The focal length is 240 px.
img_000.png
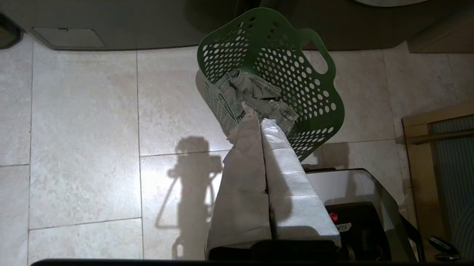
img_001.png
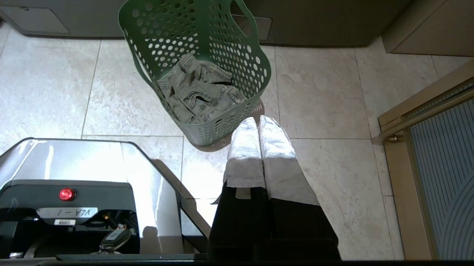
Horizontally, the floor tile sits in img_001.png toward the right.
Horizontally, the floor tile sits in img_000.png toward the left.
